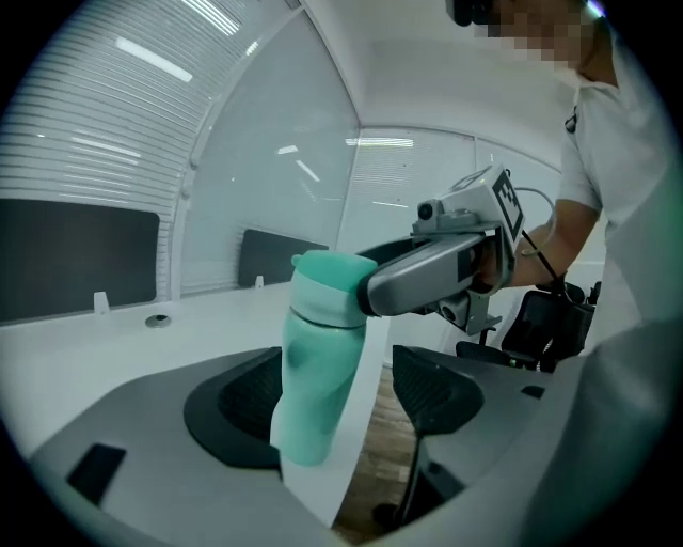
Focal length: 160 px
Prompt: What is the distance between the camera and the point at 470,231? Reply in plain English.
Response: That's 0.097 m.

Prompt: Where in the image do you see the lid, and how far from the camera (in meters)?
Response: 327,280, 0.089 m

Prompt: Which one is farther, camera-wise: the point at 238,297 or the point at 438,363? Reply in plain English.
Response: The point at 238,297 is deeper.

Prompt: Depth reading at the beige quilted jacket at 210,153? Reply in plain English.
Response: I don't see any beige quilted jacket in this image.

